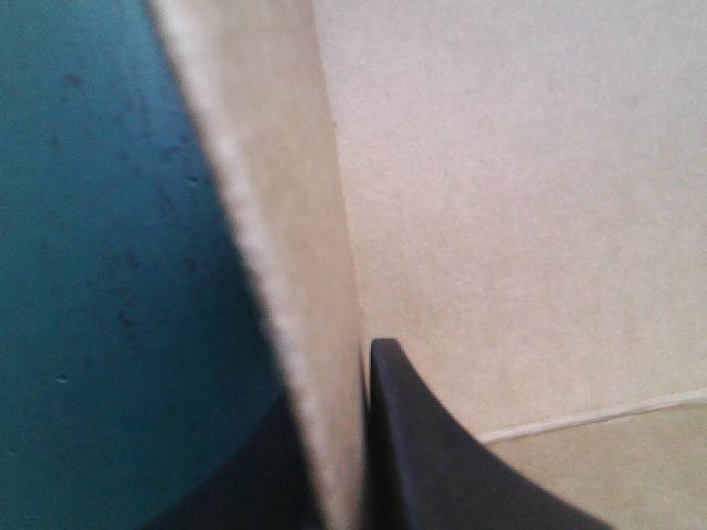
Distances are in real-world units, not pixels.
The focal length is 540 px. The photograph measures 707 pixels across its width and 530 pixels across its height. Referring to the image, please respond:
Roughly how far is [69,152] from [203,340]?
73 mm

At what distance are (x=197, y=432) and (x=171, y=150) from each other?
9.4cm

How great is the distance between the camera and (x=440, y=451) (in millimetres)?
75

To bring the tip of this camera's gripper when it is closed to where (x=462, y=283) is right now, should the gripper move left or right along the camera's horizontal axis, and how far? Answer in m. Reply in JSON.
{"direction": "right", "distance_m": 0.037}

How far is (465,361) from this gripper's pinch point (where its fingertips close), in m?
0.080

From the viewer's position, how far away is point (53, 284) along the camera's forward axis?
17.4 cm

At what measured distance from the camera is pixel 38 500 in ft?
0.592

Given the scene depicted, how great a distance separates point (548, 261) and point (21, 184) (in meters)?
0.173

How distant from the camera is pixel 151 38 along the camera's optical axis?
171 millimetres

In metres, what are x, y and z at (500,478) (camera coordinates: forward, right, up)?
(0.068, 0.019, -0.030)

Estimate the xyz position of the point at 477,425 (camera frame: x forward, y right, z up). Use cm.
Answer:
(19.1, 4.5, -6.5)

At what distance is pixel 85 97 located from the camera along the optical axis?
0.559 ft

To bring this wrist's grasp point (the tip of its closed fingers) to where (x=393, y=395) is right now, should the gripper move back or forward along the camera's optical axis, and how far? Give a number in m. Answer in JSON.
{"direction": "back", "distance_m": 0.030}

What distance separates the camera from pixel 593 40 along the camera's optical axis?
7.20 inches

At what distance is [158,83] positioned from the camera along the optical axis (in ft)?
0.566

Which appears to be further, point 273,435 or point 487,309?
point 487,309

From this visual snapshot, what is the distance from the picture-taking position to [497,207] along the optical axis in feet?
0.610

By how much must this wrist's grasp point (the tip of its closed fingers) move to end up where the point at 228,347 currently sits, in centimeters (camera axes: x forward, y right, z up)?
(6.3, -4.2, -0.5)

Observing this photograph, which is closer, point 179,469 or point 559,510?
point 559,510

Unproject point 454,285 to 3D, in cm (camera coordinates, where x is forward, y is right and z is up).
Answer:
(18.7, 3.6, -1.6)

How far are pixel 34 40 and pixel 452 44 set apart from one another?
130mm

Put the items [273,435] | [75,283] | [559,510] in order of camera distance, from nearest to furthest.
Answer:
[559,510], [273,435], [75,283]

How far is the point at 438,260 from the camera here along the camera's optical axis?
186mm

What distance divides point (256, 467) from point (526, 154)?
0.480ft

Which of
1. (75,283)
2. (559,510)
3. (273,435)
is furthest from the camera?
(75,283)

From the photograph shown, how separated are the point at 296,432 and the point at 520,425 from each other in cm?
13.6

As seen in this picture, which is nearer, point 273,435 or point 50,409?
point 273,435
